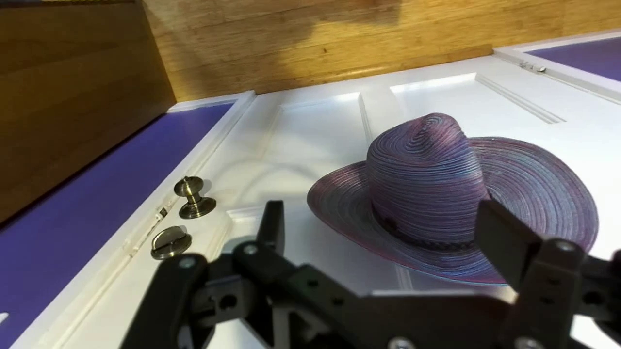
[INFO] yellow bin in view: No
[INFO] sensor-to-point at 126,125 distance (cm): 118.2
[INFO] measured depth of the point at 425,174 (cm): 40.6
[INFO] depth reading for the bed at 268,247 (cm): No bed in view
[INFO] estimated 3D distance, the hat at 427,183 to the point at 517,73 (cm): 100.4
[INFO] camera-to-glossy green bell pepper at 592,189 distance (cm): Not in this picture
